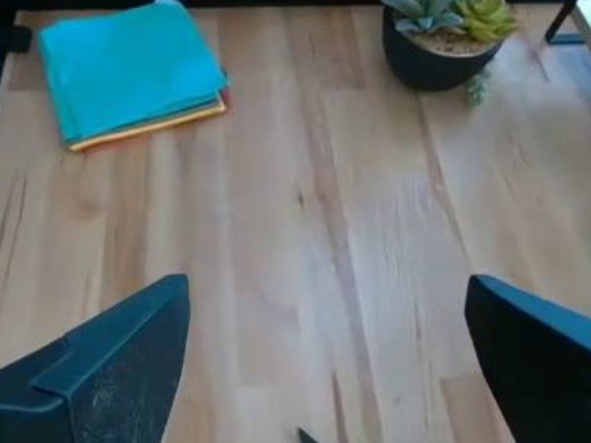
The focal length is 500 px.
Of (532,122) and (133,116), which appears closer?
(133,116)

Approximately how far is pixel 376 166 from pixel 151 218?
0.18 m

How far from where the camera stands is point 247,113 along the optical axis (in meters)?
0.41

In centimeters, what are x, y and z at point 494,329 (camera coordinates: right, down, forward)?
(3.8, 2.0, 9.5)

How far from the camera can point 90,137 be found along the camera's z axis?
1.220 feet

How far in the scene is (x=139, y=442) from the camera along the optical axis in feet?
0.26

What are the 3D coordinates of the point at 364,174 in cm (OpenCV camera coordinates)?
(5.5, -3.8, 39.5)

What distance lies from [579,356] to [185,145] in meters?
0.35

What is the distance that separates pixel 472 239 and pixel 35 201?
32.8cm

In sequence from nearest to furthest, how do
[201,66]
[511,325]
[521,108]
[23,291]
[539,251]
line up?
[511,325]
[23,291]
[539,251]
[201,66]
[521,108]

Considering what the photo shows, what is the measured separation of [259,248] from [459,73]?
0.22m

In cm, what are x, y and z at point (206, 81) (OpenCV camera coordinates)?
(-7.3, -11.5, 40.1)

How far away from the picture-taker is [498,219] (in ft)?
1.27

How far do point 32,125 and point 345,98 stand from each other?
0.852 ft

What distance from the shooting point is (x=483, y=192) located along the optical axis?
1.302ft

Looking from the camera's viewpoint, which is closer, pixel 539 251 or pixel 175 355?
pixel 175 355

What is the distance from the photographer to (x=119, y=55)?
0.41 metres

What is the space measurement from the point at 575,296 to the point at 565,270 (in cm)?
2.0

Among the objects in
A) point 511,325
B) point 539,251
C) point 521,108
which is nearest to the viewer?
point 511,325

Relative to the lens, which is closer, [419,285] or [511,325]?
[511,325]

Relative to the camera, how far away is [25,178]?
0.37m

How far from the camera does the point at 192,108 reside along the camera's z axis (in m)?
0.40

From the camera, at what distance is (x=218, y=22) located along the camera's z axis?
1.506ft
